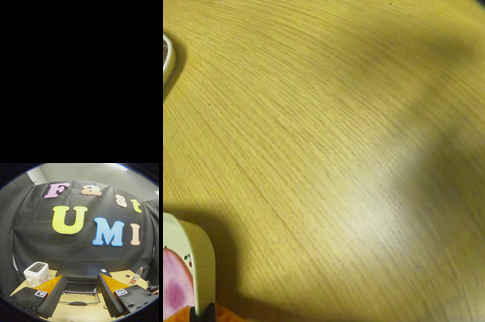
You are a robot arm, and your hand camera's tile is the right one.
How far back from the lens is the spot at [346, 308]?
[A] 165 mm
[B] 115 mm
[B] 115 mm

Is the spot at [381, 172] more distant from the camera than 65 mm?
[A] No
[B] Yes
[B] Yes

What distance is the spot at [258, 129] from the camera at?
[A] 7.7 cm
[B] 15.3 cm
[B] 15.3 cm

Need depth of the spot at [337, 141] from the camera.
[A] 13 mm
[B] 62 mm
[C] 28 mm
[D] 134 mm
[D] 134 mm

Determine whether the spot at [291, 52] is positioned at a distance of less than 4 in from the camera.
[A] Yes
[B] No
[B] No

